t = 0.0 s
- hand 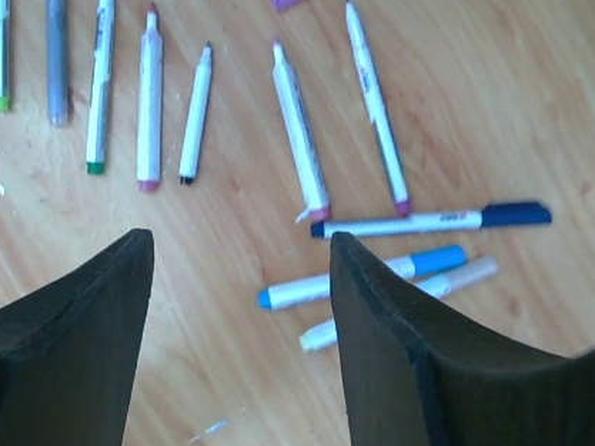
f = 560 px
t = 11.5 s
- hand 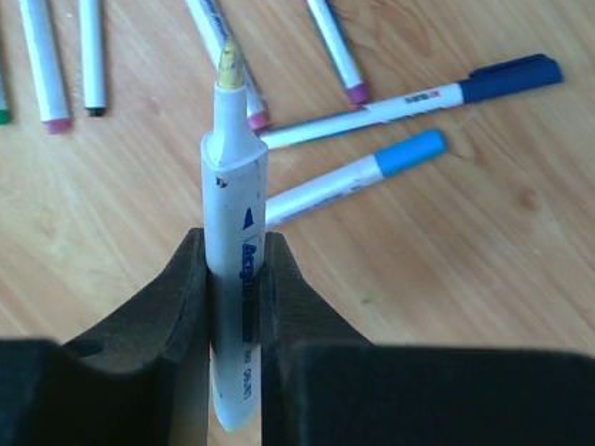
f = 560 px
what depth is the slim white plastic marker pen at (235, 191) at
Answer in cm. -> 9.9 centimeters
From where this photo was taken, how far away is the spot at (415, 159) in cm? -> 25.3 centimeters
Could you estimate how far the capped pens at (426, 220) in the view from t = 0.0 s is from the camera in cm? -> 33.1 centimeters
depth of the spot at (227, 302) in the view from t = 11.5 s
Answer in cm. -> 11.5 centimeters
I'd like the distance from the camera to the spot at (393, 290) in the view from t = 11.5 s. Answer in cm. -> 27.7 centimeters
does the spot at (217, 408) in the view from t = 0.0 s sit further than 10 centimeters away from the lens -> yes
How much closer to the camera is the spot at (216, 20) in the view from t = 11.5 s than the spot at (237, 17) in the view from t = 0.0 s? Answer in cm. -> 7.6 centimeters
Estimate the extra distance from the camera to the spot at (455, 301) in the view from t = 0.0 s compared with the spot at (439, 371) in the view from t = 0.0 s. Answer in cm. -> 28.0 centimeters
